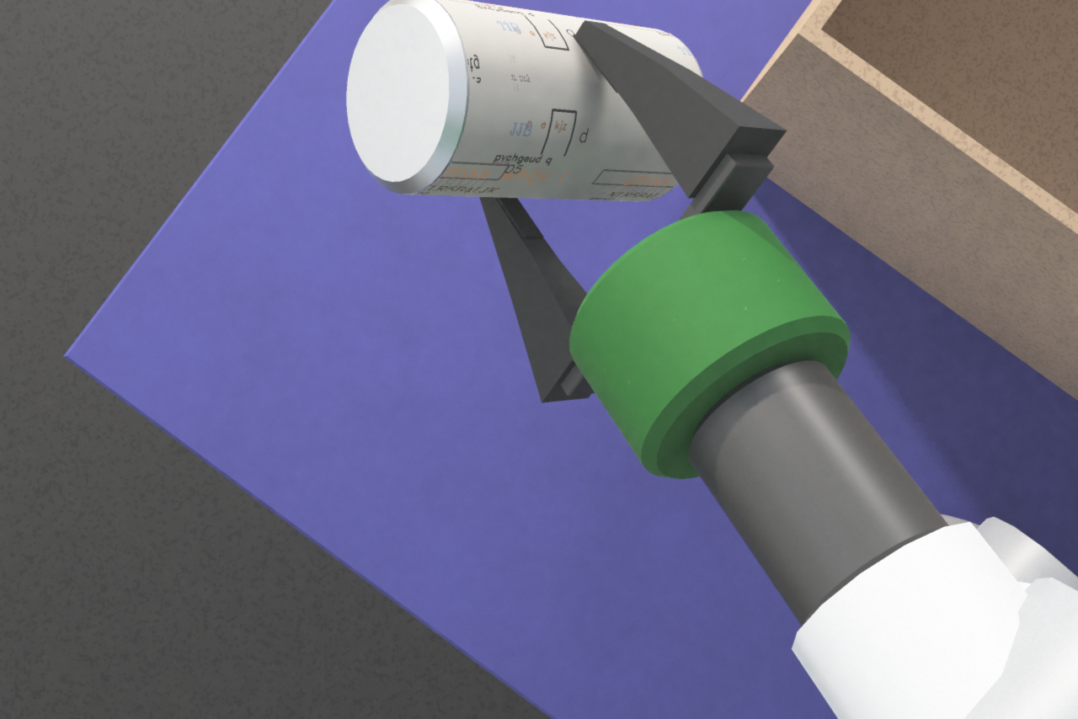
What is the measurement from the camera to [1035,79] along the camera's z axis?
75.6 cm

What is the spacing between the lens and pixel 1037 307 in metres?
0.652

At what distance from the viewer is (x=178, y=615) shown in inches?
60.29

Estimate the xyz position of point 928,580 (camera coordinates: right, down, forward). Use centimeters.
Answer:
(10.3, 5.8, 35.9)

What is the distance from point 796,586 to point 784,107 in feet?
0.997

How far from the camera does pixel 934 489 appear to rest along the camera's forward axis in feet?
2.465

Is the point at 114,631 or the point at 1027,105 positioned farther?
the point at 114,631

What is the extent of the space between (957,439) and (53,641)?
112.9 centimetres

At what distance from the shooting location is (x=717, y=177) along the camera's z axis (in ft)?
1.371

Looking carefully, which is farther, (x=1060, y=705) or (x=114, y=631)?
(x=114, y=631)

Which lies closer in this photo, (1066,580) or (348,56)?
(1066,580)

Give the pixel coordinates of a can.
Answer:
(498, 106)

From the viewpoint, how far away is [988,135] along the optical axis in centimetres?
75.4

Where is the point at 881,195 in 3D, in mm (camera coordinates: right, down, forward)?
(163, -78, 651)

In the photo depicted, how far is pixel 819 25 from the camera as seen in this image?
53.4 cm

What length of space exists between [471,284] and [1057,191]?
328 millimetres

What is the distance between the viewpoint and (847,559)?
1.223 ft

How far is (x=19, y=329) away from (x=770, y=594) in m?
1.074
